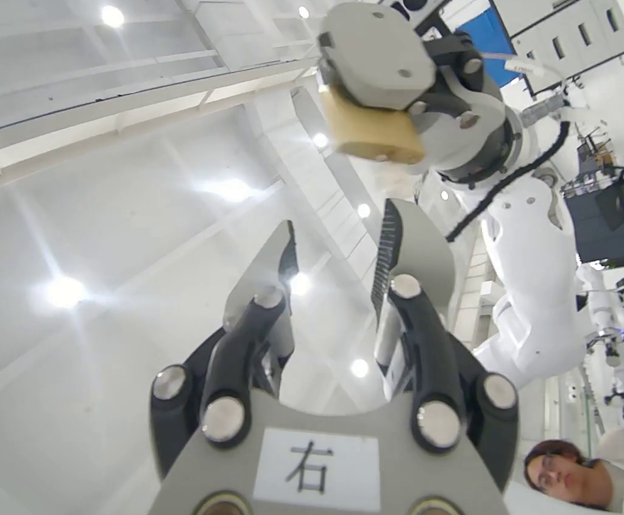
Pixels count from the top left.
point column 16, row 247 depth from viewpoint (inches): 84.5
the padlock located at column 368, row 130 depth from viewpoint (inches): 5.0
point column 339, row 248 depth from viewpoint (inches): 151.7
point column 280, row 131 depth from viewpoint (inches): 138.7
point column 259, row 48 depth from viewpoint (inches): 137.1
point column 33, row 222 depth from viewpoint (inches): 87.8
